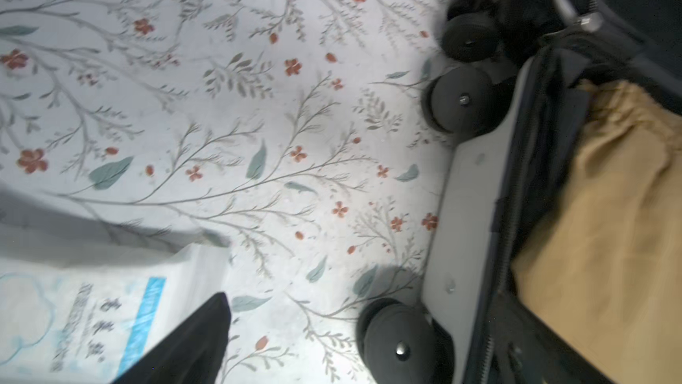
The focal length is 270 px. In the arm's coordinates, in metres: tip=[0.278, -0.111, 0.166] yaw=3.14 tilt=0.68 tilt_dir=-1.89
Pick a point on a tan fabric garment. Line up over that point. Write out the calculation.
Tan fabric garment: at (625, 264)
Going straight down, the gripper lands at: (315, 247)
Gap right in the picture ≈ 0.190 m
Gap up in the picture ≈ -0.002 m
Picture right, in the arm's axes = (cos(yaw), sin(yaw)) = (cos(3.14), sin(3.14)) = (-1.000, 0.002)
Picture up, in the arm's axes = (-sin(yaw), cos(yaw)) = (-0.002, -1.000)
Move = gap right × picture right + gap up × picture up = 0.190 × (-1.000, 0.002) + (-0.002) × (-0.002, -1.000) = (-0.190, 0.002) m
Goal = tip + move = (0.278, -0.111) + (-0.190, 0.002) = (0.088, -0.109) m
Distance to move = √((-0.190)² + 0.002²) = 0.190 m
Lined up before the move (within 0.02 m)? 0.190 ≥ 0.02, so no
